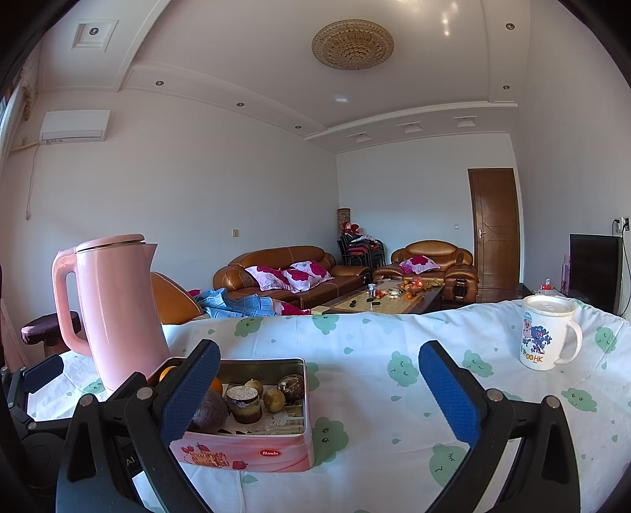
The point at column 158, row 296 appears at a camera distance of 109 cm.
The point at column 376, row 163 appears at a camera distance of 433 cm.
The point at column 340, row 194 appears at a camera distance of 485 cm.
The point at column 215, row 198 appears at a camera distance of 264 cm.
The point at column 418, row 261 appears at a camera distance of 339 cm.
